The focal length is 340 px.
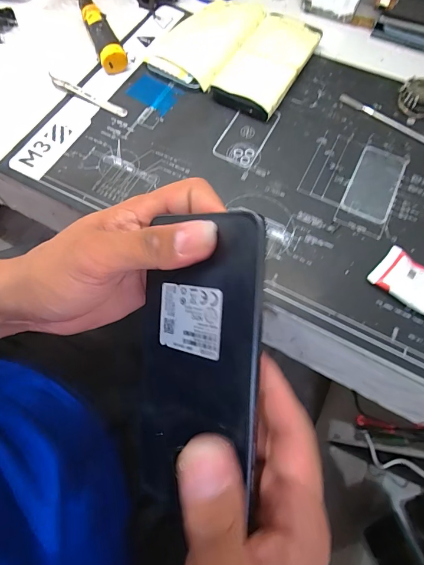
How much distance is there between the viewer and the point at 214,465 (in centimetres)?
13.6

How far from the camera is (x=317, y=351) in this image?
34.3 cm

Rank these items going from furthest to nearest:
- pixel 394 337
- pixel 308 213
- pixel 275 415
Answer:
pixel 308 213 > pixel 394 337 > pixel 275 415

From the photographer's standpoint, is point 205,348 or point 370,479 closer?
point 205,348

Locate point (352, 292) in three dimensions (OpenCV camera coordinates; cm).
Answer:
(12.4, 0.7, 30.1)

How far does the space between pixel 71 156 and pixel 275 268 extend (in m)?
0.24

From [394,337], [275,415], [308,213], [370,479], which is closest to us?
[275,415]

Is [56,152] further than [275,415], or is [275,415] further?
[56,152]

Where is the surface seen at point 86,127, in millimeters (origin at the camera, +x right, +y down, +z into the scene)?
(-142, -177, 368)

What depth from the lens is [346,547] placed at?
0.89 meters

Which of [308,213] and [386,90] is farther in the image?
[386,90]

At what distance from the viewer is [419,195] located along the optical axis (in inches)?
13.33

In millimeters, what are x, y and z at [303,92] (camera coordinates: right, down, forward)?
(109, -228, 389)

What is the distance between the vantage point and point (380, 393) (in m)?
0.35

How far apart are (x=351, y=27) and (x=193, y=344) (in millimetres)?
498

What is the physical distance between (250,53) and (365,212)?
23.2 centimetres

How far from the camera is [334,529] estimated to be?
92.2cm

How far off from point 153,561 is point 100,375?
0.18 metres

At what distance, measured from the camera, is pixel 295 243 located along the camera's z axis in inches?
12.54

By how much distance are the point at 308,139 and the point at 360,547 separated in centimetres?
97.8

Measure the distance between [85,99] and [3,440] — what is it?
35.3cm

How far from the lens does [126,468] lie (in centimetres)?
37.8

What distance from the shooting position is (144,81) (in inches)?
15.68
